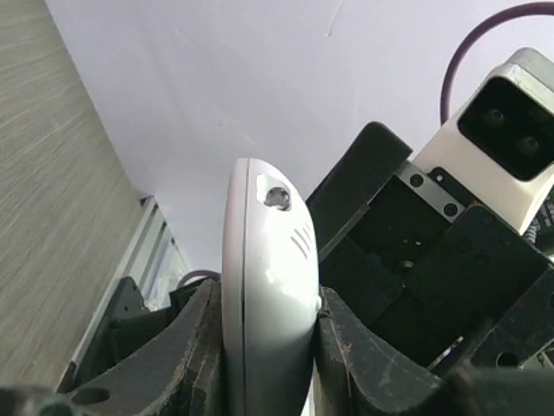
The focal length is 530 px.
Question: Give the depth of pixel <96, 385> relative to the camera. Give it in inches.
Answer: roughly 3.1 inches

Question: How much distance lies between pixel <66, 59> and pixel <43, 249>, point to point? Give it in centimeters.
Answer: roughly 27.7 centimeters

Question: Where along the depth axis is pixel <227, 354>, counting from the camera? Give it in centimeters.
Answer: roughly 10.0 centimeters

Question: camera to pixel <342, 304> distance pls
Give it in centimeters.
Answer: roughly 12.4 centimeters

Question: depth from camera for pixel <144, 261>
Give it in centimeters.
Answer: roughly 64.4 centimeters

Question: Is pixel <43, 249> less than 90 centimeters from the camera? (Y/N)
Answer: Y

